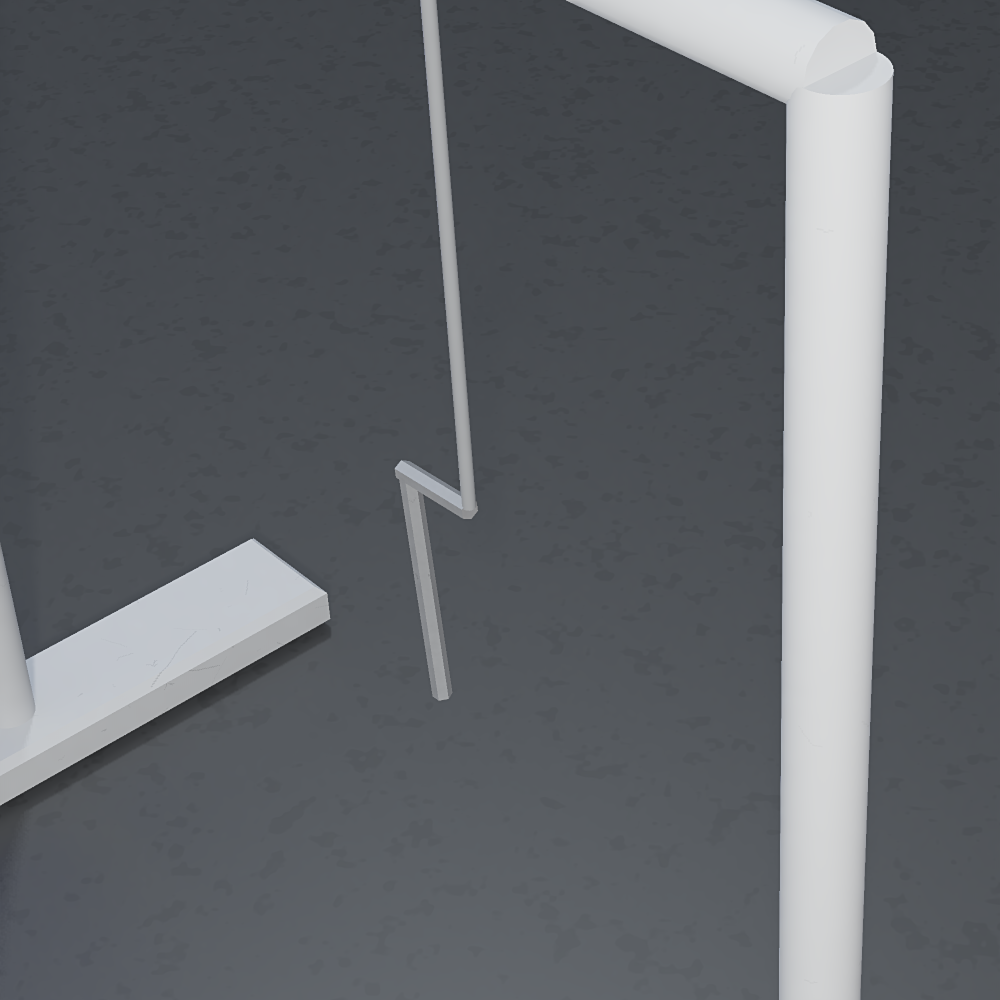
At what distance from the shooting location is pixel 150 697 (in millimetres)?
618

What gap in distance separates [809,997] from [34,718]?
276 mm

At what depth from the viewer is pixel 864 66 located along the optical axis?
0.30 meters

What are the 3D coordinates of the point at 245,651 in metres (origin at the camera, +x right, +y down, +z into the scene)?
(-0.060, 0.036, 0.632)

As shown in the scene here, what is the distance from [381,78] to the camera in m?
0.87

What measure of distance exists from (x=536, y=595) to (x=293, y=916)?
0.12 meters

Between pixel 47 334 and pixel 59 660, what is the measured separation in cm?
16.1

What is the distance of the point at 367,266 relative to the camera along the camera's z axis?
779 millimetres

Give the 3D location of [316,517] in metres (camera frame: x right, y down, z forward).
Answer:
(-0.047, 0.004, 0.683)

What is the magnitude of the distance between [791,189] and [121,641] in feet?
1.17

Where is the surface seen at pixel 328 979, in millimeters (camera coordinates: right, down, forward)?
(-36, 100, 556)

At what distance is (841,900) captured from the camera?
36.7cm

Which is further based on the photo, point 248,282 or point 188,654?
point 248,282

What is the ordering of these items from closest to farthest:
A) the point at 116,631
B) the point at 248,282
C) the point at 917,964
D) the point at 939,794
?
the point at 917,964 < the point at 939,794 < the point at 116,631 < the point at 248,282

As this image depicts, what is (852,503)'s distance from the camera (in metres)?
0.33

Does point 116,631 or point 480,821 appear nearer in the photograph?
point 480,821

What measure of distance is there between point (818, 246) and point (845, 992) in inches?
4.91

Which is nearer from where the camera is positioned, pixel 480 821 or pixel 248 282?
pixel 480 821

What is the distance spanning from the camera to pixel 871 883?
0.57 m

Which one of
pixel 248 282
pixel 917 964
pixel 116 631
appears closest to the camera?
pixel 917 964

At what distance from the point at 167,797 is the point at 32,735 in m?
0.03

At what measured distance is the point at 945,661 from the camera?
0.62 m

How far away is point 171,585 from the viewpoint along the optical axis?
0.65 m
